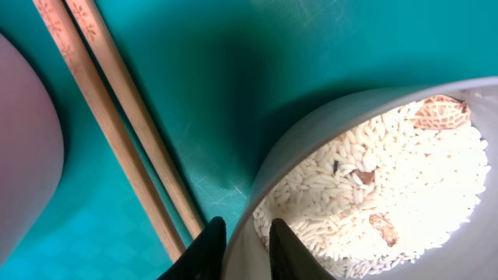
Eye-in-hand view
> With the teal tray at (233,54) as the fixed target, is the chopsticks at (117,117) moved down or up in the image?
up
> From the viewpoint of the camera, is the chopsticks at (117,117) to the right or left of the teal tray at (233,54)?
left
